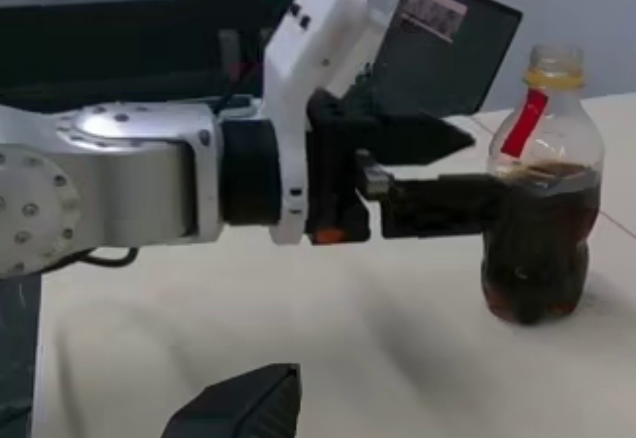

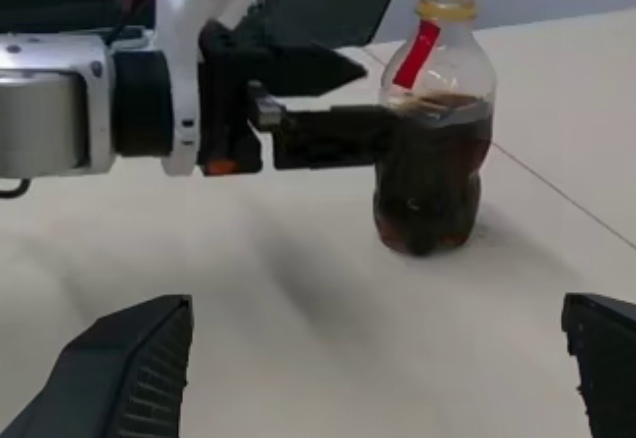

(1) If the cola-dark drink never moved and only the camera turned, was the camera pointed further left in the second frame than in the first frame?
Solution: no
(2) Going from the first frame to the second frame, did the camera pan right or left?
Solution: right
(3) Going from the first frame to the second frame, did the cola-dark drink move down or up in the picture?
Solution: up
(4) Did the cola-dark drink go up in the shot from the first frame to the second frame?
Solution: yes
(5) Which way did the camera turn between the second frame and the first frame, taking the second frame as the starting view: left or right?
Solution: left
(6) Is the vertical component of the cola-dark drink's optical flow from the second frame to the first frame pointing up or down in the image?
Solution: down
